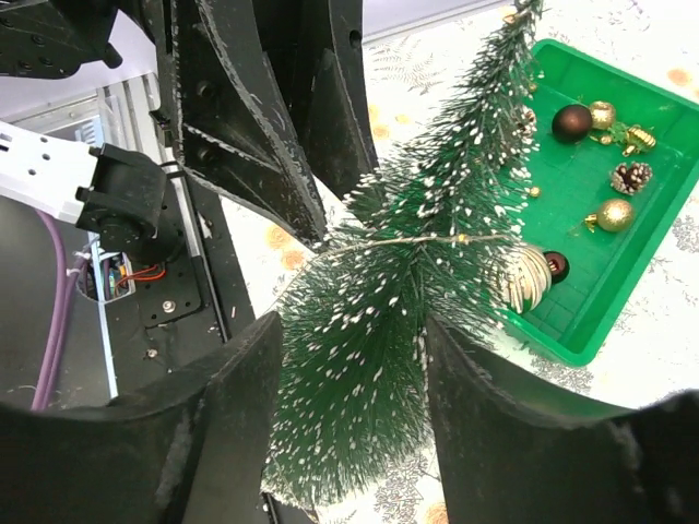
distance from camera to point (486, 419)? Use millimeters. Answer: Around 75 millimeters
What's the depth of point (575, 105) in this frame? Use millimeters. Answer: Around 534 millimeters
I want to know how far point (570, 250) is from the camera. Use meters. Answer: Around 0.498 meters
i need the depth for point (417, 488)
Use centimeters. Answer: Around 40.8 centimeters
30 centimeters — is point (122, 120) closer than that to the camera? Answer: No
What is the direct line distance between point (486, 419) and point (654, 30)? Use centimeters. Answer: Around 81.2 centimeters
